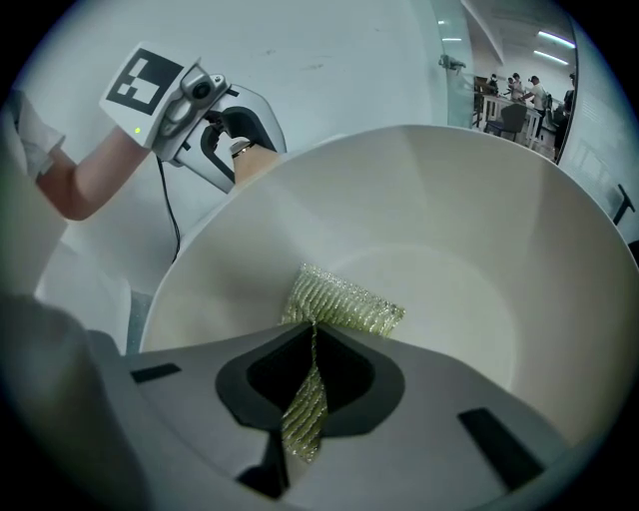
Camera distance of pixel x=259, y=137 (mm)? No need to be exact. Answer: 137 millimeters
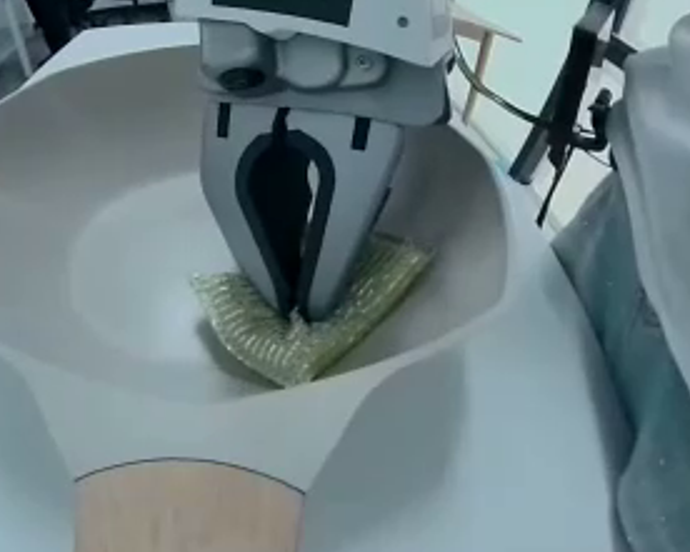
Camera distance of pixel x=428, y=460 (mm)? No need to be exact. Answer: 197 millimeters
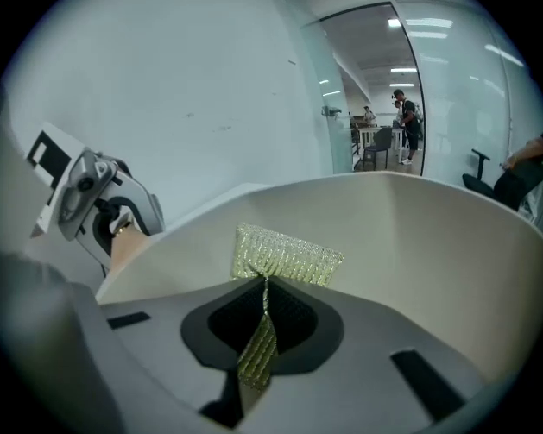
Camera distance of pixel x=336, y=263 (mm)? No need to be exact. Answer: 110 millimeters
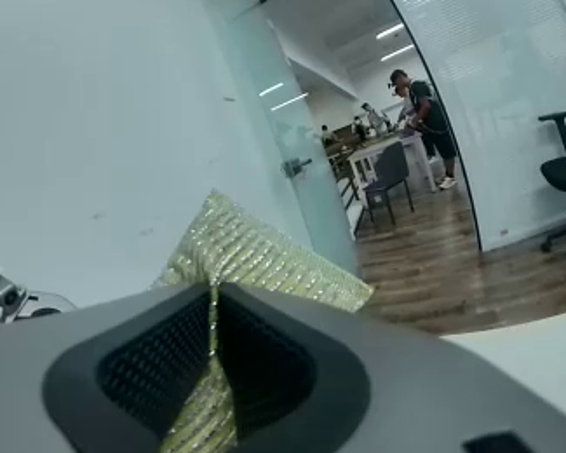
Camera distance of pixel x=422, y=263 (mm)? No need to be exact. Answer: 2055 millimeters
